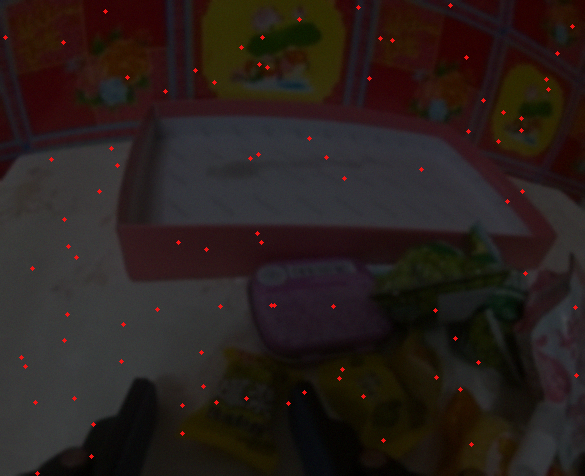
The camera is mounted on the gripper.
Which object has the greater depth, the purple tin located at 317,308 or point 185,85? point 185,85
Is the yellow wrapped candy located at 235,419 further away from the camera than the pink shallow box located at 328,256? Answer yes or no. no
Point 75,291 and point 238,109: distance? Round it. 20 cm
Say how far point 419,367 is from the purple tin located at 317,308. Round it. 5 cm
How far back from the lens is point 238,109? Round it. 28 cm
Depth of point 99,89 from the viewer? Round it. 24 cm
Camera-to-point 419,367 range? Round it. 11 cm
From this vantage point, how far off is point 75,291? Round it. 14 cm
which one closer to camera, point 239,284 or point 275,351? point 275,351
